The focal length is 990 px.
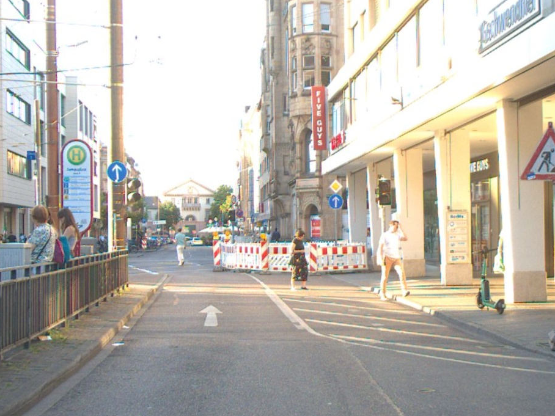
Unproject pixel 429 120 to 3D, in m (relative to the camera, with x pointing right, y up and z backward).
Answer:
(3.81, 2.10, -24.68)

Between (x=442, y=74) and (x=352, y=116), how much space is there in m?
16.6

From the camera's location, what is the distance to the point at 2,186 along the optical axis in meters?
72.4

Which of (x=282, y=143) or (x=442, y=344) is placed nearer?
(x=442, y=344)

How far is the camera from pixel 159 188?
98.0ft

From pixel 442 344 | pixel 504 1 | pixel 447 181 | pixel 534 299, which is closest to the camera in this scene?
pixel 442 344

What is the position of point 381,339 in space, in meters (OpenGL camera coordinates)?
(1.60, -1.94, -15.21)

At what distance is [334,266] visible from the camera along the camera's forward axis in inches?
1493

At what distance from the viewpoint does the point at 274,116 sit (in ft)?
262

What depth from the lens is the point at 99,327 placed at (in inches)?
594

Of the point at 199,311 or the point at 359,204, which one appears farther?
the point at 359,204

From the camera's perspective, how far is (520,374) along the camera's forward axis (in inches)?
440

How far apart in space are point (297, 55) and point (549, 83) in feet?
165

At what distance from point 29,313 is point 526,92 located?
12.1 meters

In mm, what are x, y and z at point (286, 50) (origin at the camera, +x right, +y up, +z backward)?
(739, 12141, -80028)

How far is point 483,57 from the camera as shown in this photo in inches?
773

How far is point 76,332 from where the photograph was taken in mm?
14169

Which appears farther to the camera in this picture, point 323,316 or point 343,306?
point 343,306

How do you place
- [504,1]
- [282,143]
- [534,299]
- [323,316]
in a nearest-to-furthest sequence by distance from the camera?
[504,1] < [323,316] < [534,299] < [282,143]

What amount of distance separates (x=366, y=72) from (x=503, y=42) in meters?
18.2

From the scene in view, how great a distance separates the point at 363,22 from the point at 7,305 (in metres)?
33.3

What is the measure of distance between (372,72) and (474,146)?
4.76 m

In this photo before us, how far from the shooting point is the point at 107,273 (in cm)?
2038
